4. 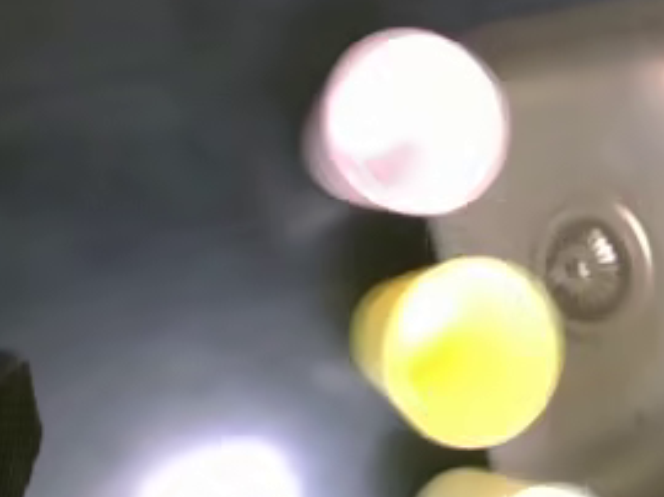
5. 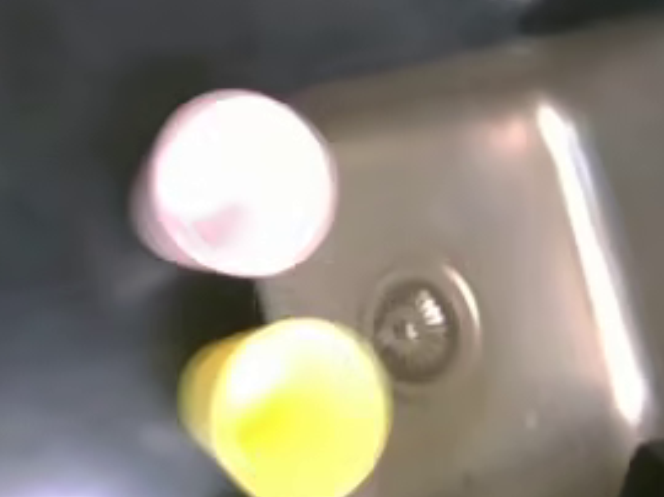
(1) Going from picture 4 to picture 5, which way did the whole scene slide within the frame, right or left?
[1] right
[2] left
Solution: 2
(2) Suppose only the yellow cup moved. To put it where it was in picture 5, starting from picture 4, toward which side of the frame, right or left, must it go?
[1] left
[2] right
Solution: 1
